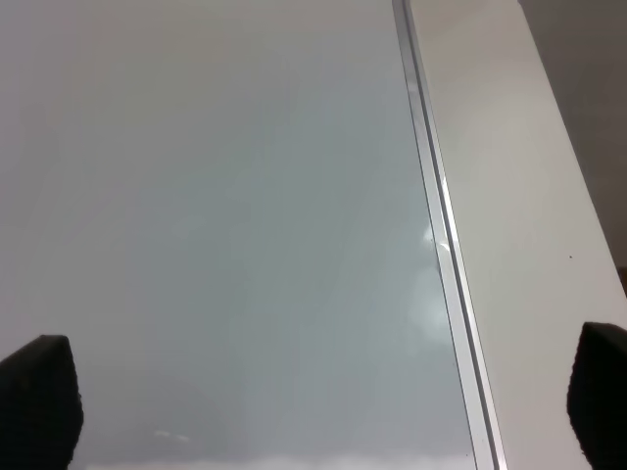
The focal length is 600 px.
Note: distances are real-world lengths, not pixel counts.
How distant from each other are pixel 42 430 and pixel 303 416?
0.282 metres

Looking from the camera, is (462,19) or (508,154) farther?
(462,19)

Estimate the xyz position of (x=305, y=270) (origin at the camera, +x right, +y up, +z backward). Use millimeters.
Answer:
(-8, -25, -431)

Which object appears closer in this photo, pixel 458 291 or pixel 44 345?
pixel 44 345

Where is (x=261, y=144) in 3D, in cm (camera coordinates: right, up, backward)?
(-4.5, 7.5, -49.0)

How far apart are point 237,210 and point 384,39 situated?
0.822 feet

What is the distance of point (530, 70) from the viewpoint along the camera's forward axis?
0.584 m

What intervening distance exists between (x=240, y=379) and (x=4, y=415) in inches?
11.62

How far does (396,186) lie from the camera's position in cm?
48.4

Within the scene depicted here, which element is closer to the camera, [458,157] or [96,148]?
[96,148]

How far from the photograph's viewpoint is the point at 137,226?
0.433 m

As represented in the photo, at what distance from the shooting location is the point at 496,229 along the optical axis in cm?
47.2

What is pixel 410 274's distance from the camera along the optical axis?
441 mm

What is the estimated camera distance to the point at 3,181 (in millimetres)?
439

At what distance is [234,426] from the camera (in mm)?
364

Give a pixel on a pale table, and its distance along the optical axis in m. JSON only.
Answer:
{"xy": [529, 196], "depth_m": 0.495}

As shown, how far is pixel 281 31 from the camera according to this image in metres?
0.573

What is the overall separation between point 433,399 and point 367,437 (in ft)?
0.168
